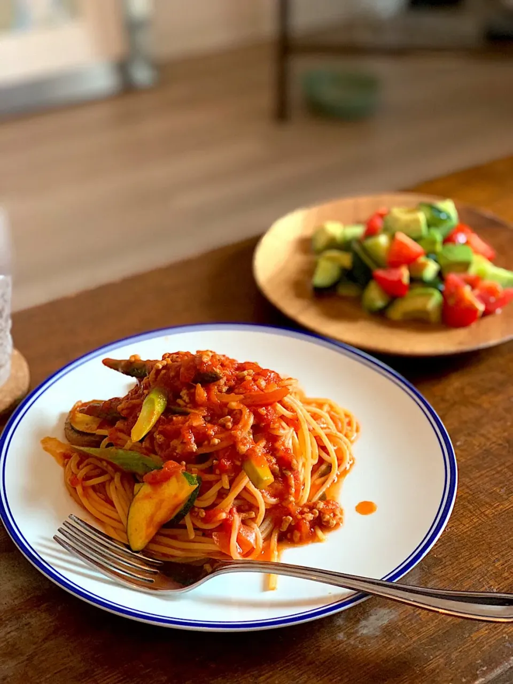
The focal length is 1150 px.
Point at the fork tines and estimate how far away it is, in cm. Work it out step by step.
Pixel: (107, 553)
Edges: (60, 527), (154, 579)
Size in pixels = √((154 − 60)² + (579 − 527)²) = 107 px
True size ≈ 5.5 cm
Depth = focal length × true size / size in pixels = 1150 × 5.5 / 107 = 59.1 cm
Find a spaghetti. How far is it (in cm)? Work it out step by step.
Pixel: (217, 452)
Edges: (45, 438), (346, 471)
Size in pixels = √((346 − 45)² + (471 − 438)²) = 303 px
True size ≈ 16.7 cm
Depth = focal length × true size / size in pixels = 1150 × 16.7 / 303 = 63.4 cm
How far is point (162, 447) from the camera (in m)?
0.628
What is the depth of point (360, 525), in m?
0.616
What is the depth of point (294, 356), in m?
0.737
